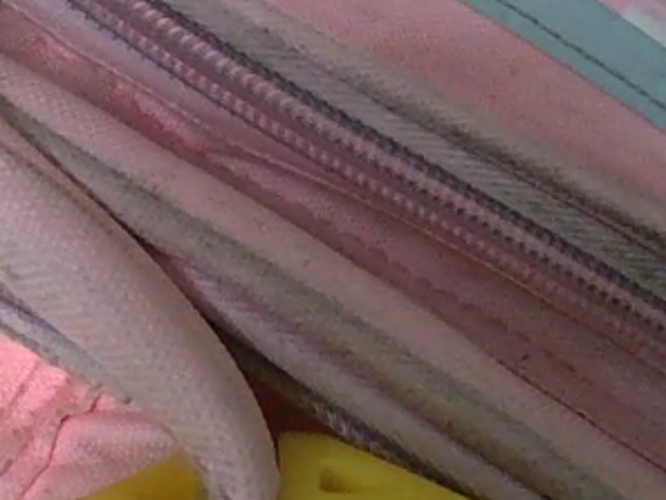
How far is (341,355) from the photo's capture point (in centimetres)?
8.4

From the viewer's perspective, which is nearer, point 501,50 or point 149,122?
point 149,122

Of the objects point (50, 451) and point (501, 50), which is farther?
point (501, 50)

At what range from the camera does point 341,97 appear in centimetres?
9.1

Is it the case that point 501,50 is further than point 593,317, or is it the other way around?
point 501,50

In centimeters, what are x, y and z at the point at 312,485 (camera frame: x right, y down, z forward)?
(-0.2, 2.1, 8.2)

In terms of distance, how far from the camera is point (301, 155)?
0.092m

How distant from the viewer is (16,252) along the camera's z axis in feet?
0.250

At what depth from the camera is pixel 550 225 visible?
95 millimetres

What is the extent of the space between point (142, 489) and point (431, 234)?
0.127ft

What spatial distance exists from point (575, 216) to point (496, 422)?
0.078ft

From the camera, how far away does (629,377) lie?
97mm

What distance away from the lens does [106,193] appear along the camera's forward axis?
8.2 centimetres

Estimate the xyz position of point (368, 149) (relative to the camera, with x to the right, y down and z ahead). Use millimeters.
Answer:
(4, -10, 92)

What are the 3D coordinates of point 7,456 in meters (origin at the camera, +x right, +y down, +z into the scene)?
(-0.034, 0.022, 0.092)

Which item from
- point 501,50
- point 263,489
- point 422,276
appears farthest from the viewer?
point 501,50

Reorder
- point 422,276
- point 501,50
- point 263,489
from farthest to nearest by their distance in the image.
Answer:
point 501,50 > point 422,276 > point 263,489

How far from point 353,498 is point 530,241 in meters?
0.033

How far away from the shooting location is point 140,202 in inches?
3.24

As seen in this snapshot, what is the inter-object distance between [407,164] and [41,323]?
4.0 cm

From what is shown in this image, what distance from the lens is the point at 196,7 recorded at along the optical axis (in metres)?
0.089

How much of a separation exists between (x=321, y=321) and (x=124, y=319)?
19 mm
